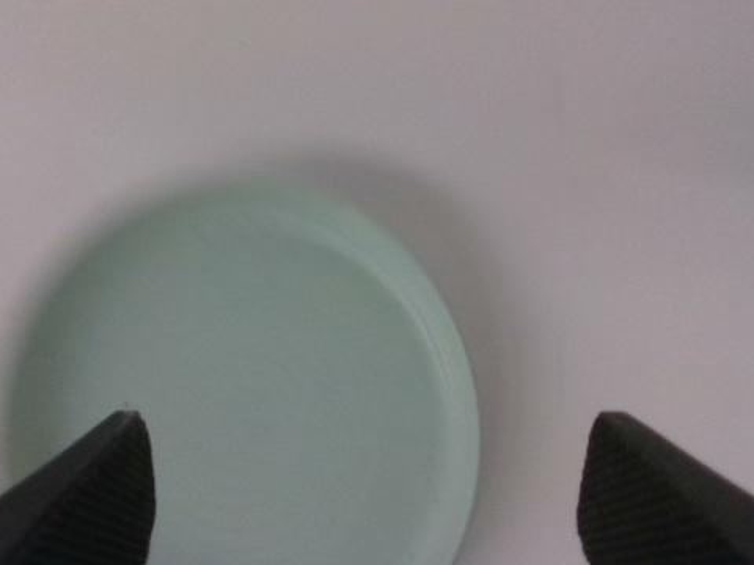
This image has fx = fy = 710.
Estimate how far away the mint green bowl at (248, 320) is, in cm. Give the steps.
Actual size ≈ 18.0 cm
Edges: (16, 372), (468, 372)
Size in the image = 468 − 16 = 452 px
Depth = focal length × actual size ÷ size in the image = 710 × 18.0 ÷ 452 = 28.3 cm
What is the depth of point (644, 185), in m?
0.259
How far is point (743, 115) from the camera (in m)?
0.255
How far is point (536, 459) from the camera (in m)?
0.249
